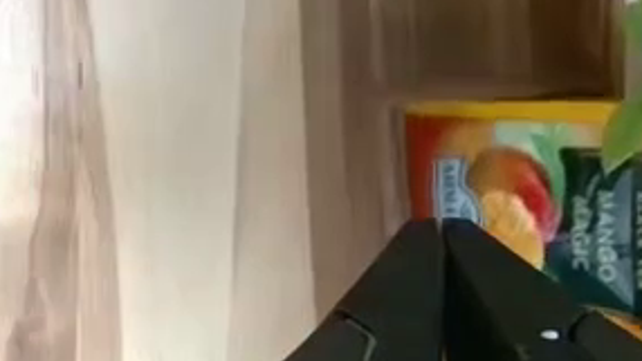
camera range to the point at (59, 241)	22 cm
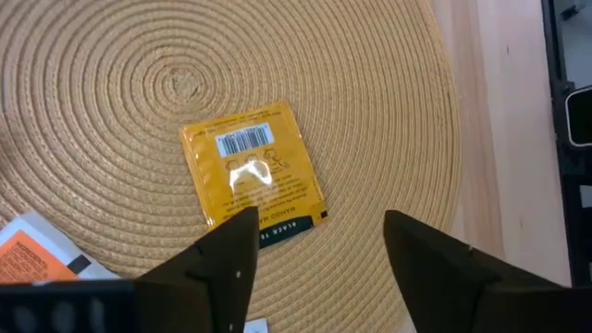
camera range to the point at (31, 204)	14 cm
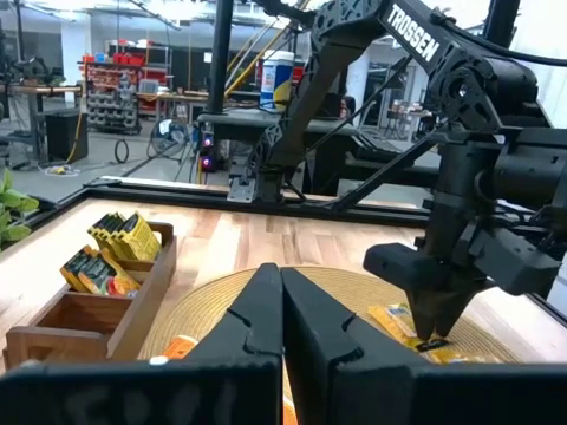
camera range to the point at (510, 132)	32 cm
